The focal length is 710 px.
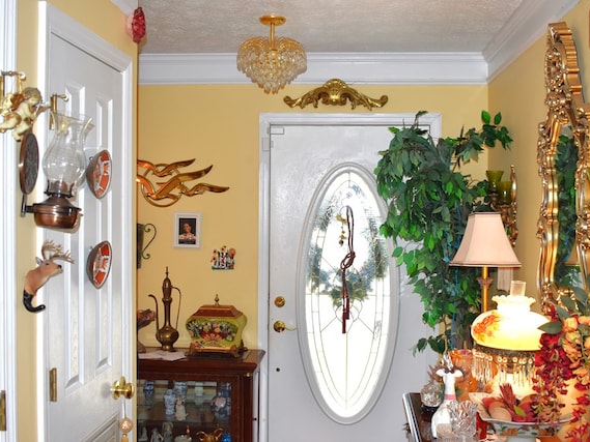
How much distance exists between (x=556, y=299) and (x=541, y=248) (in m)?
0.24

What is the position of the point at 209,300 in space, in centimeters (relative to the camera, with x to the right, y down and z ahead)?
(-52, 48, 435)

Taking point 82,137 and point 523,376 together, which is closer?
point 82,137

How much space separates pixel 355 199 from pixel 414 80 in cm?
79

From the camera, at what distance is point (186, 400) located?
4030 mm

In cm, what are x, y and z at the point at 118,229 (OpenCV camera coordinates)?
(-65, 3, 263)

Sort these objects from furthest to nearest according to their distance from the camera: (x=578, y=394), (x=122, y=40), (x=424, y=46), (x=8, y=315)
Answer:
(x=424, y=46)
(x=122, y=40)
(x=578, y=394)
(x=8, y=315)

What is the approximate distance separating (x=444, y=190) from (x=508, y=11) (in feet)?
2.93

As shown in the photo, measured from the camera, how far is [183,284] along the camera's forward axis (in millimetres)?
4355

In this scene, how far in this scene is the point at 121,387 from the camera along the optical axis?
102 inches

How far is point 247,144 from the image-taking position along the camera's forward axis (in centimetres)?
435

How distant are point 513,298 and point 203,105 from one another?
248 cm

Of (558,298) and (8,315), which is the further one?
(558,298)

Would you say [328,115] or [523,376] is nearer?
[523,376]

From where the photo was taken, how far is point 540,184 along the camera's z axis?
3129 millimetres

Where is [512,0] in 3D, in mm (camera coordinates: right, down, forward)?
(966, -979, 3160)

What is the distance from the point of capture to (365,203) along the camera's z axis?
436 centimetres

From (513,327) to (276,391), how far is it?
85.3 inches

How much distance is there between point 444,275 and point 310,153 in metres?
1.20

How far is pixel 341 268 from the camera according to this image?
434 centimetres

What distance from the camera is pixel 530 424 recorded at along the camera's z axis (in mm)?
2133

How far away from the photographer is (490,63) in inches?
162

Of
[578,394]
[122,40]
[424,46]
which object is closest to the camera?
[578,394]
